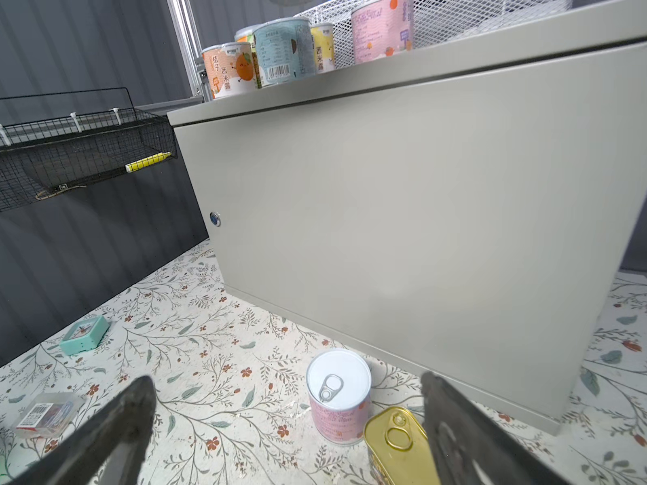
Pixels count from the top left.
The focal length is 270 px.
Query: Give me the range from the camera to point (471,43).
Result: That's 20.4 cm.
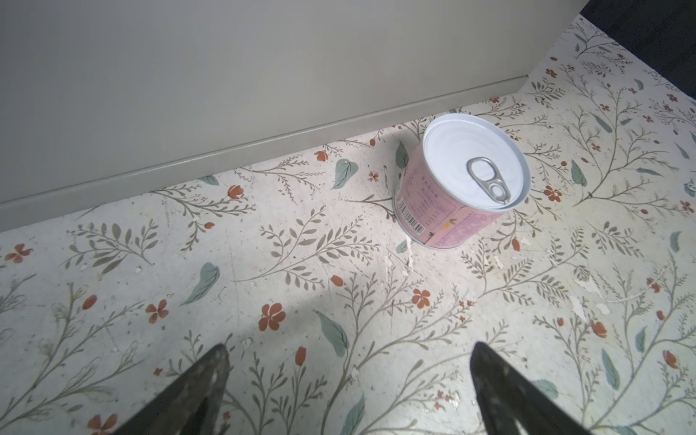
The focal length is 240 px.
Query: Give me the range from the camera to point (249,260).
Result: That's 17.1 cm.
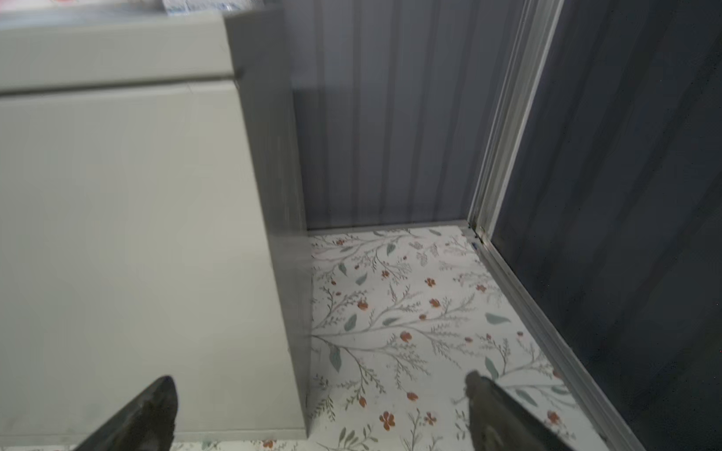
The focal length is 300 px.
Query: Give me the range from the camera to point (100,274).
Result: That's 16.5 cm.
